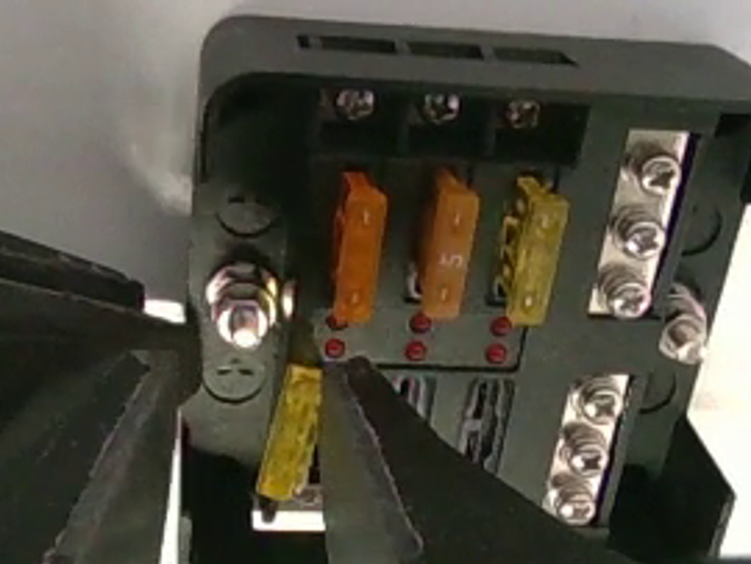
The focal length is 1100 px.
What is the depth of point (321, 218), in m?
0.154
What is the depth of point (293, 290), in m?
0.160
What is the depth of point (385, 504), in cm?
9.1
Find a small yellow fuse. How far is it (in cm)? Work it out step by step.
Pixel: (540, 212)
Opposite edges: (515, 322), (541, 188)
Apparent span = sqrt((541 - 515)^2 + (322 - 188)^2) = 136 px
Physical span: about 1.9 cm
Distance = focal length * physical span / apparent span = 1100 * 1.9 / 136 = 15.4 cm
